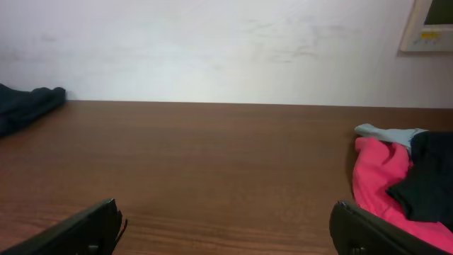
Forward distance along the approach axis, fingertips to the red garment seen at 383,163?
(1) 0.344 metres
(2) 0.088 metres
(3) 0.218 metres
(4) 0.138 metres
3
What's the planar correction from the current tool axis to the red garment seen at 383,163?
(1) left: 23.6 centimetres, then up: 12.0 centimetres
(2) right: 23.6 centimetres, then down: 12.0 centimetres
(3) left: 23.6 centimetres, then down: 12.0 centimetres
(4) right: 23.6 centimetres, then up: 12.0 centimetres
2
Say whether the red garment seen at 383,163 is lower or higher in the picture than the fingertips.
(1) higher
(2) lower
1
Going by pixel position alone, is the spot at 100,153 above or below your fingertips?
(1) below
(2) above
2
